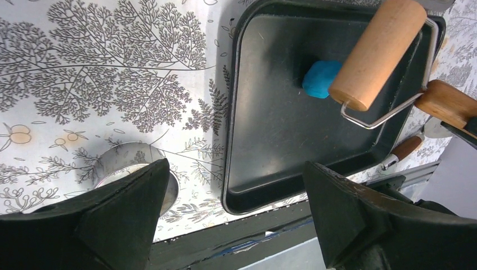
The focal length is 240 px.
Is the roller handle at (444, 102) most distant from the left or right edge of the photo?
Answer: left
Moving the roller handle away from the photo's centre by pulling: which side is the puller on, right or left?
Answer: right
